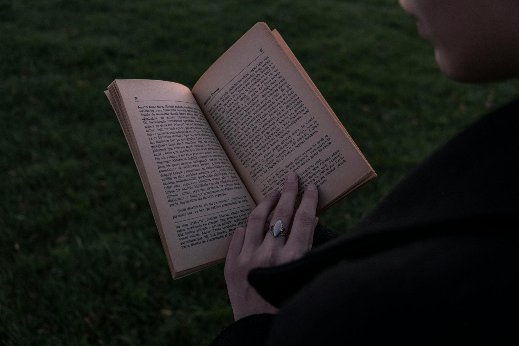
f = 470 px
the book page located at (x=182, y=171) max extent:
18.1 cm
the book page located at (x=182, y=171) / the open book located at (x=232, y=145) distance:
6.7 cm
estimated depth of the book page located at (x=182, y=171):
43.3 cm
